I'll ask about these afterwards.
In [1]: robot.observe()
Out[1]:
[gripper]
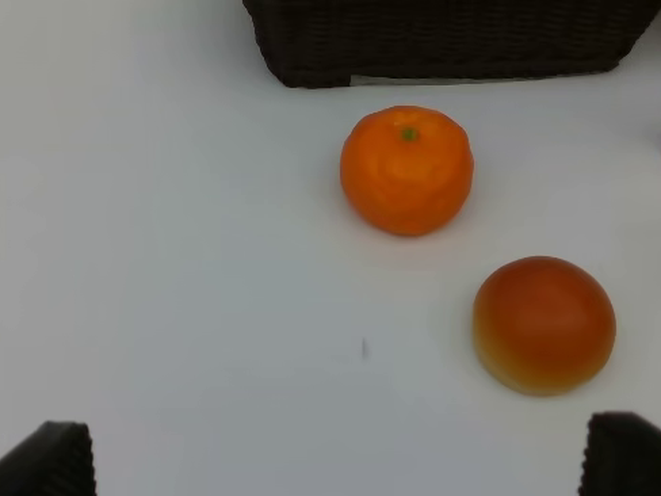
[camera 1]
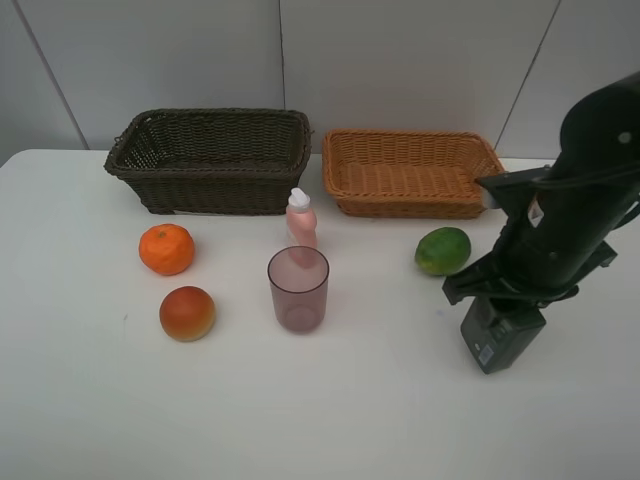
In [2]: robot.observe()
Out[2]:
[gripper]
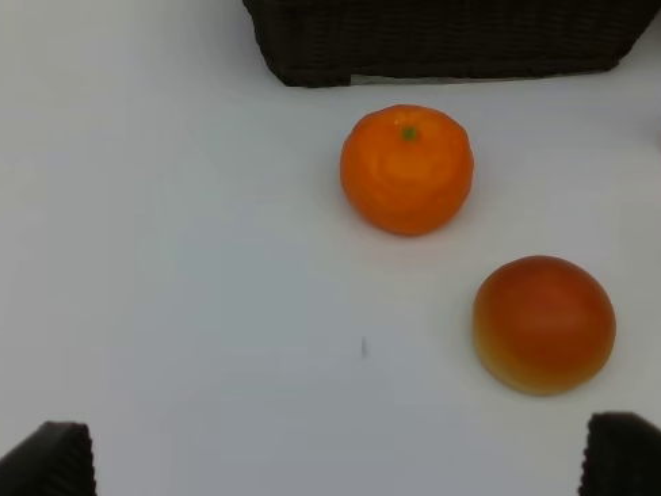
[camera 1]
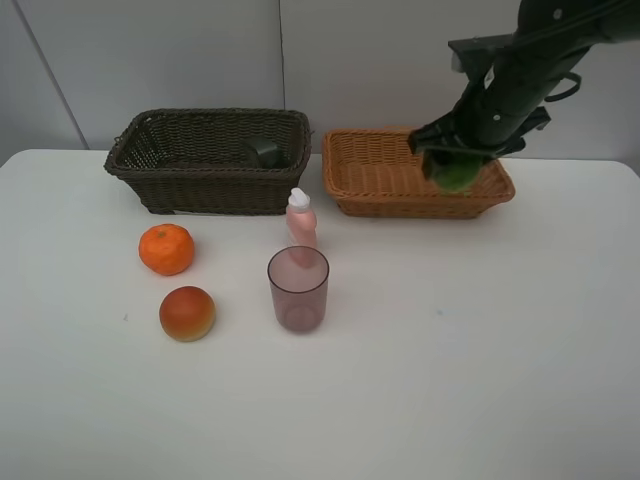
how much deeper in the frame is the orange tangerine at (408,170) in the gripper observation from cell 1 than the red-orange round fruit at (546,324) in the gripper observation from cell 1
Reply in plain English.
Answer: 5.5 centimeters farther.
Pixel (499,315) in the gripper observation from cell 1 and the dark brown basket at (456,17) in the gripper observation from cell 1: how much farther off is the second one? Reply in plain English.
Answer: I'd say 9.0 centimeters.
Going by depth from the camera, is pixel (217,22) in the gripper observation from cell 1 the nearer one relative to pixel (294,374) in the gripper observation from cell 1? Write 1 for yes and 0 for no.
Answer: 0
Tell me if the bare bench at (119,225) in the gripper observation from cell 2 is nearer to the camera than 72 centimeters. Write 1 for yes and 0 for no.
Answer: 1
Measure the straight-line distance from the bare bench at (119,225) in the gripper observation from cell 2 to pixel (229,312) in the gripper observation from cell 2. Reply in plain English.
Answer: I get 8.1 centimeters.
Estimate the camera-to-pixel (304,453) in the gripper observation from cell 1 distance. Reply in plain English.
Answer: Depth: 36.2 centimeters.
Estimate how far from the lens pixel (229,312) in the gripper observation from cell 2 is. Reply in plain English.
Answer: 40.4 centimeters, roughly.
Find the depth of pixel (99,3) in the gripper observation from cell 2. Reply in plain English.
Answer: Its depth is about 54.2 centimeters.
